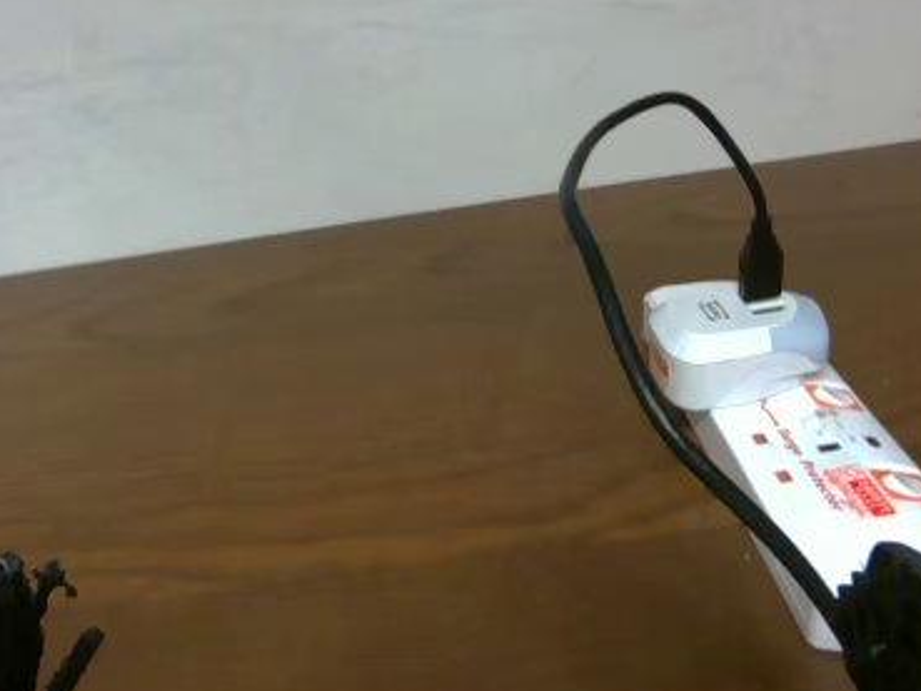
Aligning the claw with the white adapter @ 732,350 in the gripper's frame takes 12.0 centimeters to the right and 7.0 centimeters down.
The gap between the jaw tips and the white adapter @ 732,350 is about 26.3 centimeters.
